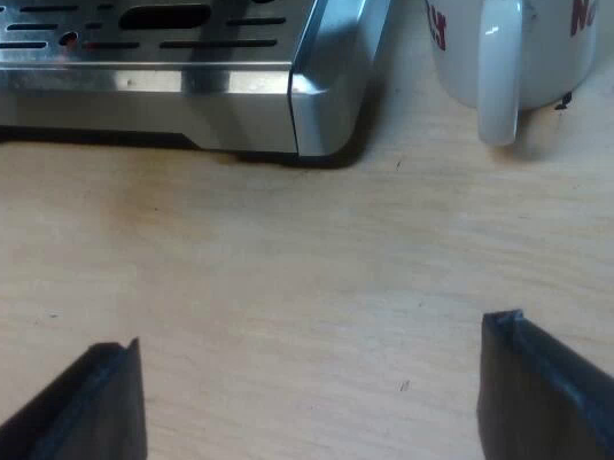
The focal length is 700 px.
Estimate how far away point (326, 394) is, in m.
0.30
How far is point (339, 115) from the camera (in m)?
0.34
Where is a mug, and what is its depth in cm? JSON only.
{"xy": [507, 12], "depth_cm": 28.1}
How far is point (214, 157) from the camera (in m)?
0.40
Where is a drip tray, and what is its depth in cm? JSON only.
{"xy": [147, 37], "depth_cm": 37.7}
